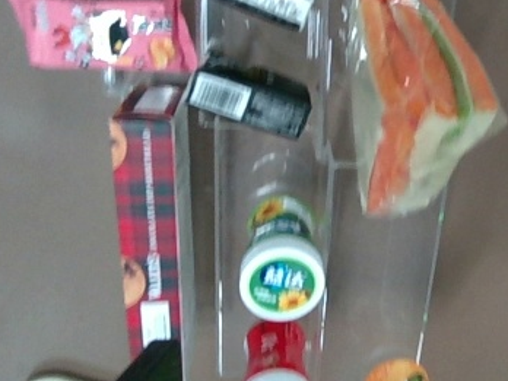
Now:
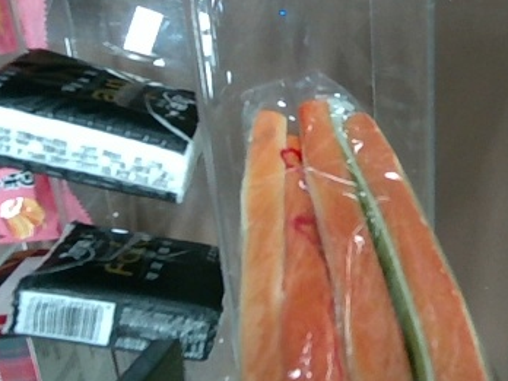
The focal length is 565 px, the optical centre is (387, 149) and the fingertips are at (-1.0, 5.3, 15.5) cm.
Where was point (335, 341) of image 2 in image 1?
[418, 65]
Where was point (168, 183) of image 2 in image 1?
[297, 16]
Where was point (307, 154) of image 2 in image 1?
out of view
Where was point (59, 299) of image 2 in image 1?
[218, 84]
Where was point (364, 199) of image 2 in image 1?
[426, 17]
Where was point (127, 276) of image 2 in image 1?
[256, 78]
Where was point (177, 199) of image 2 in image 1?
[299, 28]
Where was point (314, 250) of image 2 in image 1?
[403, 34]
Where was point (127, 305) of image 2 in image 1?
[258, 91]
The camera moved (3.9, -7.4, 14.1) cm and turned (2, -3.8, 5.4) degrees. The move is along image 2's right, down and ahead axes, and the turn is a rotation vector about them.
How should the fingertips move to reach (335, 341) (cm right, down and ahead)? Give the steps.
In image 1: (418, 65)
Lens distortion: small
Corrected for the turn = (418, 65) rotated by (-2, 3.8, -5.4) degrees = (448, 80)
Shift in y = 80 - 341 = -261 px
Pixels from centre = 80 - 149 = -69 px
Depth = (focal length * move down - pixels from centre * move ahead) / shift = (565 * (-7.4) - (-69) * 14.1) / (-261) = (-4181 - (-972.9)) / (-261) = -3208.1 / (-261) = 12.3 cm
Right of the camera = (x - centre x) * depth / focal length = (335 - 387) * 12.3 / 565 = -1.1 cm
Down from the camera = (y - centre y) * depth / focal length = (341 - 149) * 12.3 / 565 = 4.2 cm
Offset = (right, down, depth) - fingertips = (-1.1, 4.2, 12.3) - (-1.0, 5.3, 15.5) = (-0.1, -1.1, -3.2) cm
Would closing now pinch that exact spot? maybe
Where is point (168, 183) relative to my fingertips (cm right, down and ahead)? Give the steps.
In image 1: (297, 16)
Lens distortion: small
Corrected for the turn = (297, 16) rotated by (-2, 3.8, -5.4) degrees = (325, 45)
Shift in x = 325 - 168 = 157 px
Pixels from centre = 325 - 387 = -62 px
Depth = (focal length * move right - pixels from centre * move ahead) / shift = (565 * 3.9 - (-62) * 14.1) / 157 = (2203.5 - (-874.2)) / 157 = 3077.7 / 157 = 19.6 cm
Right of the camera = (x - centre x) * depth / focal length = (168 - 387) * 19.6 / 565 = -7.6 cm
Down from the camera = (y - centre y) * depth / focal length = (183 - 149) * 19.6 / 565 = 1.2 cm
Offset = (right, down, depth) - fingertips = (-7.6, 1.2, 19.6) - (-1.0, 5.3, 15.5) = (-6.6, -4.1, 4.1) cm
Would closing now pinch that exact spot? no
